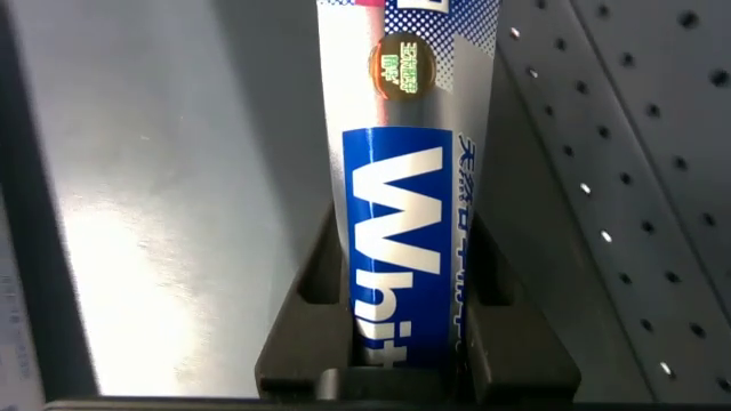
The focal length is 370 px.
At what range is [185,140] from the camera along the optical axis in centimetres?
18.3

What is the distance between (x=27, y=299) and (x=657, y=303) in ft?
0.96

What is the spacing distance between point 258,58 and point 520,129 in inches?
6.45

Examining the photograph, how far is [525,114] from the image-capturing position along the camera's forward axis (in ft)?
0.79

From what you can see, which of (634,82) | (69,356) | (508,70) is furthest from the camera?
(508,70)

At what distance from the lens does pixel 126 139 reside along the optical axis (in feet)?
0.57

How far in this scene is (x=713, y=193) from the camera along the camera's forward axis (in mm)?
173

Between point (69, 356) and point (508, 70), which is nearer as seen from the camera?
point (69, 356)

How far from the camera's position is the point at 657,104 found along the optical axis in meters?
0.18

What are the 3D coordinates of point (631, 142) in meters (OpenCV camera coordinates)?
(0.138, -0.034, 0.198)

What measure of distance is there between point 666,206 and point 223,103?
9.12 inches

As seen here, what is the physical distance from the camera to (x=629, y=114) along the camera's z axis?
0.20m

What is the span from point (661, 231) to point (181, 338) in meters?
0.24

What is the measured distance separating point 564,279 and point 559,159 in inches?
2.88

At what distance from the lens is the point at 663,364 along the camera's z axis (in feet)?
0.68

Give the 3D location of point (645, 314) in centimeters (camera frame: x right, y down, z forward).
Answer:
(15.4, 6.1, 20.9)

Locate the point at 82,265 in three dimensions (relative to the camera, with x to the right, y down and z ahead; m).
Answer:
(-0.119, 0.025, 0.154)

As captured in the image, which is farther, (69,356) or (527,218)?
(527,218)

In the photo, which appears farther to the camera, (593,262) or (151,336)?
(593,262)

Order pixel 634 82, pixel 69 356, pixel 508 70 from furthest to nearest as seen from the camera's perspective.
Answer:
pixel 508 70 > pixel 634 82 > pixel 69 356

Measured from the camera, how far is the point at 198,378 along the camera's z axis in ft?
0.51

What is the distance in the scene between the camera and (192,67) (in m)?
0.19

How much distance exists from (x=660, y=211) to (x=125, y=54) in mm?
282
